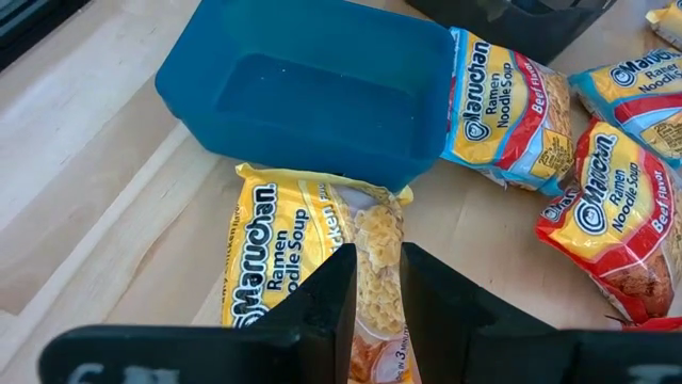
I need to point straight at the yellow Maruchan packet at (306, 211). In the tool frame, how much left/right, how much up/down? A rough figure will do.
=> Left: 3 cm, down: 3 cm
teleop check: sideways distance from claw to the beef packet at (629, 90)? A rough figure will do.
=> Right: 24 cm
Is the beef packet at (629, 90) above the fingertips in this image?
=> Yes
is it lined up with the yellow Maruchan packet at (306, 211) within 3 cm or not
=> No
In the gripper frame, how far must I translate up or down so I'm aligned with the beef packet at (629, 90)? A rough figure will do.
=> Up: 4 cm
